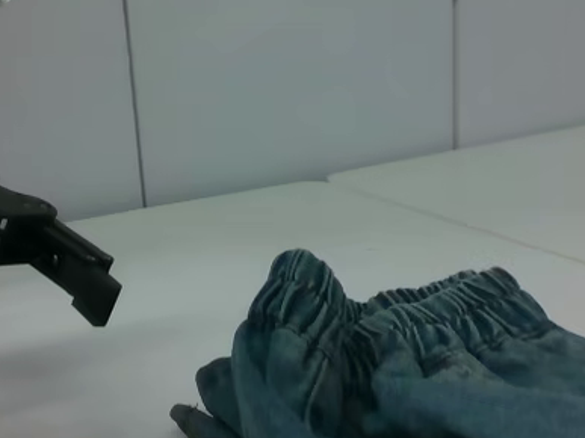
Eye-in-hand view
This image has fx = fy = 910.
The front-to-back separation from pixel (46, 429) back to pixel (519, 55) is 606 millimetres.
Pixel (47, 98) sits 825 millimetres from the camera.
The distance from the camera to pixel (581, 257) is 695 millimetres.
Relative to the camera, pixel (154, 37) sits at a depth of 860 millimetres.
The distance from pixel (519, 55) to pixel (154, 37) is 454 millimetres.
A straight line from pixel (46, 429) to pixel (47, 98) would be 422 millimetres long.
